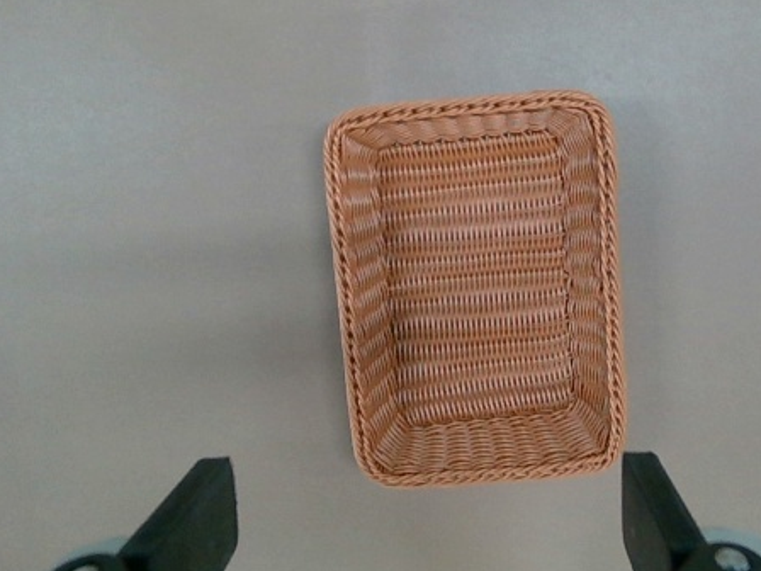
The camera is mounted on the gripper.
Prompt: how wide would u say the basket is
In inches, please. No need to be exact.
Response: 9 inches

